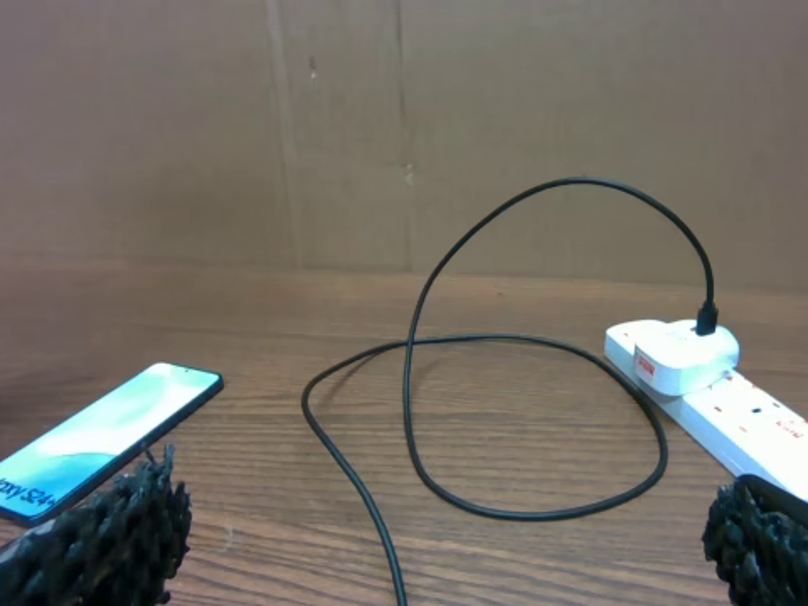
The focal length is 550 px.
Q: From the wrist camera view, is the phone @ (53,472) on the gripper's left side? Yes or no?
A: Yes.
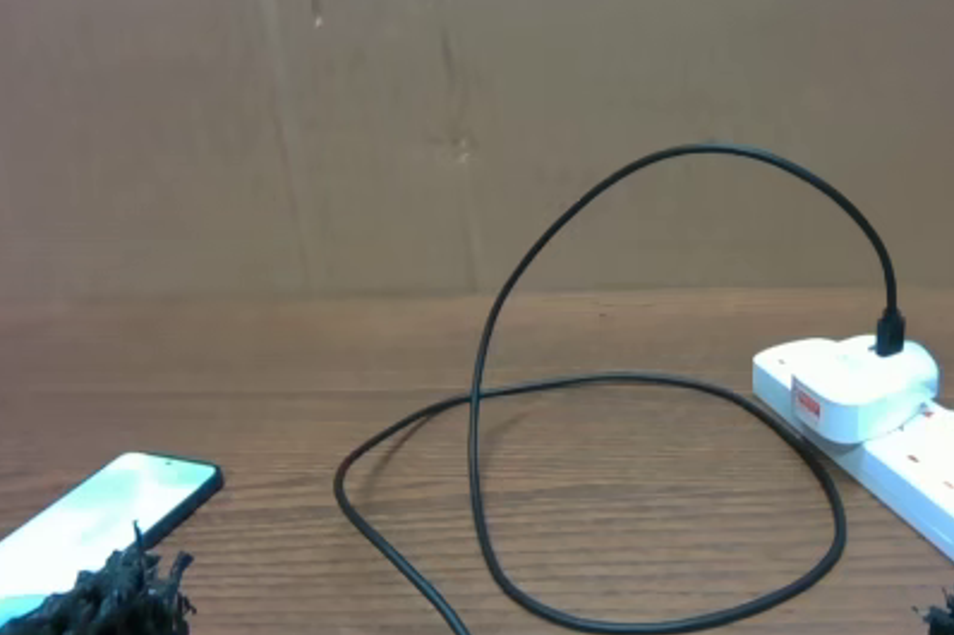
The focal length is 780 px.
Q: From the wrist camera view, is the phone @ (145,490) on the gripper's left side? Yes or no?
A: Yes.
